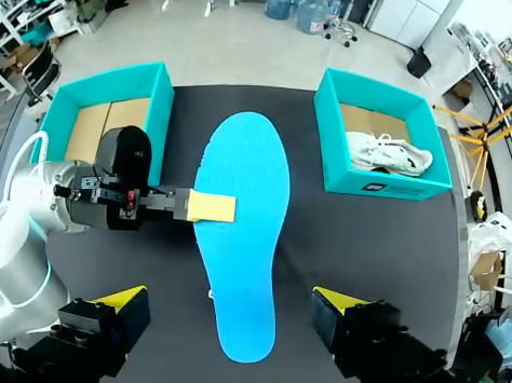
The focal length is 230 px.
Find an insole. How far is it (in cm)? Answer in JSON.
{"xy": [243, 166], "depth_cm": 20.6}
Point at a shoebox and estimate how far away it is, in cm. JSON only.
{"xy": [351, 101], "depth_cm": 57.0}
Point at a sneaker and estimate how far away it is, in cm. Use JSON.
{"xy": [396, 155], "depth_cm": 44.3}
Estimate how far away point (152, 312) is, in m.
0.481
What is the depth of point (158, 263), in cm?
50.6
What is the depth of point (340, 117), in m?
0.427
